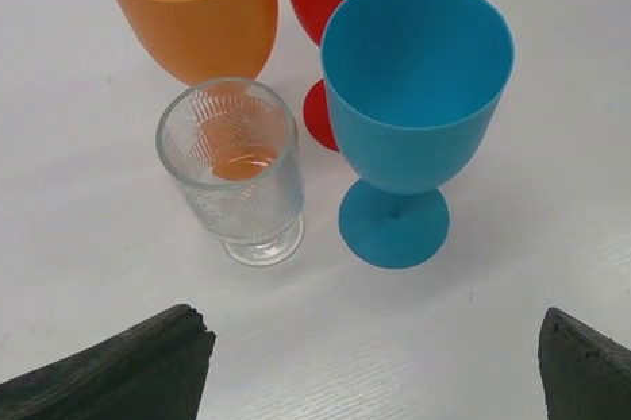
[request] Which way should a virtual pan shift the view, right or left, so that the blue goblet drifts toward the centre?
[reply] right
[request] Does the blue goblet appear somewhere other than right of the photo's centre?
[reply] no
